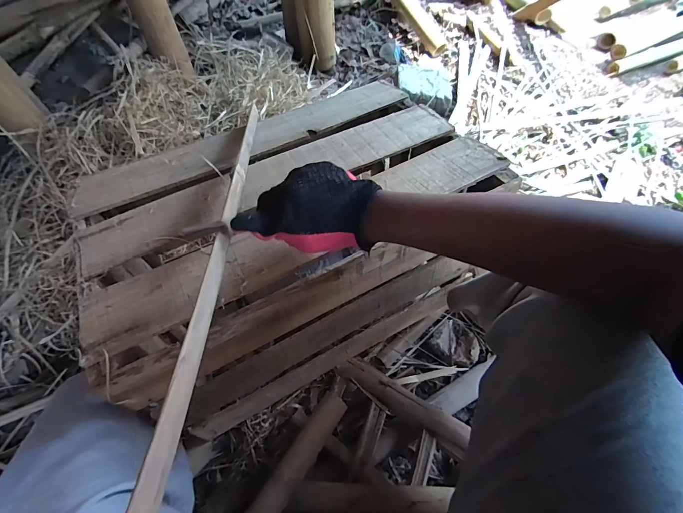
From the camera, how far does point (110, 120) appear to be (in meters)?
0.860

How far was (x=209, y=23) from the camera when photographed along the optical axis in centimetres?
140.3

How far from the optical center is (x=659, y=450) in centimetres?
27.6

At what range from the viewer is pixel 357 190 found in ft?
1.122

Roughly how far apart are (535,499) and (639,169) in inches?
48.66

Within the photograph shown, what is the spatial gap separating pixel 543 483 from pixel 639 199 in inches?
43.58

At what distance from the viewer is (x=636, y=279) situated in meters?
0.237

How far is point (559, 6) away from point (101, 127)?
2606 mm

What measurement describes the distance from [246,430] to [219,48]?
113.6 centimetres

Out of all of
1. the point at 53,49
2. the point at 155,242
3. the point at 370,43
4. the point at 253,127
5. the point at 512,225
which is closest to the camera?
the point at 512,225

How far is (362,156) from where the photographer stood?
0.519m

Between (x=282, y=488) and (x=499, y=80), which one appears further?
(x=499, y=80)

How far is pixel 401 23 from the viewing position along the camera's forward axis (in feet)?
4.889

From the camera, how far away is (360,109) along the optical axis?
59.6 centimetres

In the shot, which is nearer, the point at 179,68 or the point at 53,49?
the point at 179,68

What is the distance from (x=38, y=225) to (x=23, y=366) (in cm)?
33.6

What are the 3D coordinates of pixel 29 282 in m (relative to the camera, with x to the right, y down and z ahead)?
(-0.709, 0.060, 0.745)

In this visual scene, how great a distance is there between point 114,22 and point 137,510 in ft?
6.134

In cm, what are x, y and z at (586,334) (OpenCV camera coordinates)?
(21.4, 6.8, 28.6)

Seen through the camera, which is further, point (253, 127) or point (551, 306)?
point (253, 127)

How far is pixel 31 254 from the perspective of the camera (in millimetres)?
789

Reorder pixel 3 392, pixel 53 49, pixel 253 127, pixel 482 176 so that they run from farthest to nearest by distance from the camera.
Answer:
pixel 53 49, pixel 3 392, pixel 253 127, pixel 482 176

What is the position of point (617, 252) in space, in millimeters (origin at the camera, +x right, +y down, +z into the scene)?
(204, -3, 243)
